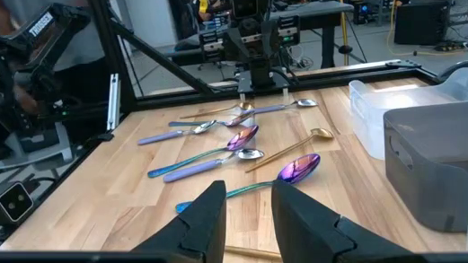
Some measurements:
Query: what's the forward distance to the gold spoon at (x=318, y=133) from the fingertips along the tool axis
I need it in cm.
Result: 37.3 centimetres
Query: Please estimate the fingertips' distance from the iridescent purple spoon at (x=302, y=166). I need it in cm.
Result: 29.7 centimetres
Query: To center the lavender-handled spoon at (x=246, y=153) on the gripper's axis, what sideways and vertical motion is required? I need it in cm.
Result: Right by 2.3 centimetres, down by 13.2 centimetres
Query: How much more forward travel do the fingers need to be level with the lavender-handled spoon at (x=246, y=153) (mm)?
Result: 340 millimetres
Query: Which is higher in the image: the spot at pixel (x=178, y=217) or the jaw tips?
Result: The jaw tips
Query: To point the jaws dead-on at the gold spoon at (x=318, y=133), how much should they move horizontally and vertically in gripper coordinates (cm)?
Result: Right by 14.7 centimetres, down by 10.8 centimetres
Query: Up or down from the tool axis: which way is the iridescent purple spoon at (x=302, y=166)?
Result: Down
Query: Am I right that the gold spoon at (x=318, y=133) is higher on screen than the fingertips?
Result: Yes
